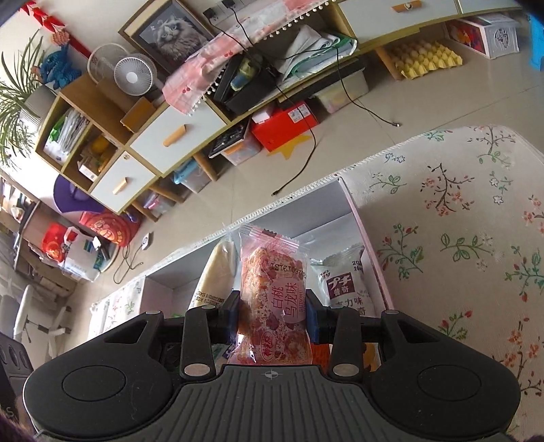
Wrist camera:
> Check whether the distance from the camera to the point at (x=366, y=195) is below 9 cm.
no
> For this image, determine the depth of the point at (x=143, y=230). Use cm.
130.1 cm
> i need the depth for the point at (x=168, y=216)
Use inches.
47.2 in
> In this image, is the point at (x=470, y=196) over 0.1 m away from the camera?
yes
